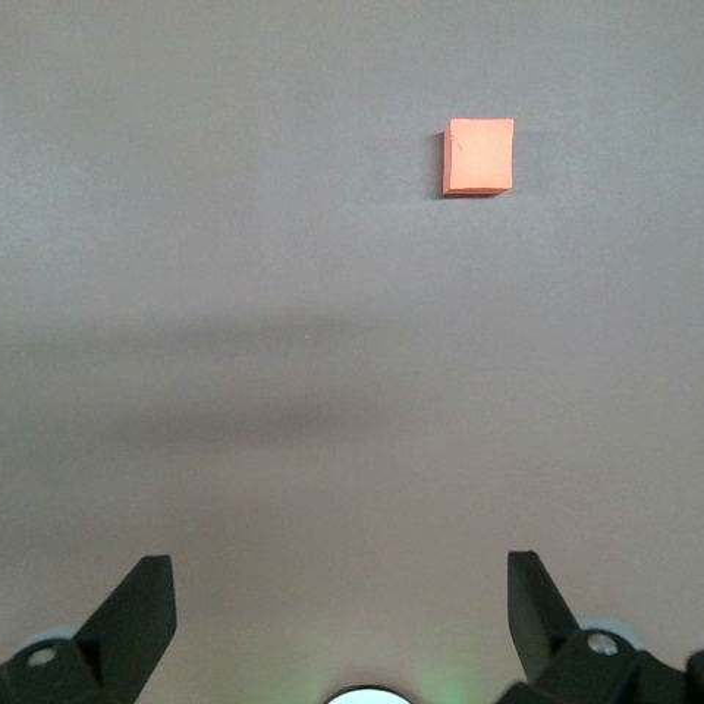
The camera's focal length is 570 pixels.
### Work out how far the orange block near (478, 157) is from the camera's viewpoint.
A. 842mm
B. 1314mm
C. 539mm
C

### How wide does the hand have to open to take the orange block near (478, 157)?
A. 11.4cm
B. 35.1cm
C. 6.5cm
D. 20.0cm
C

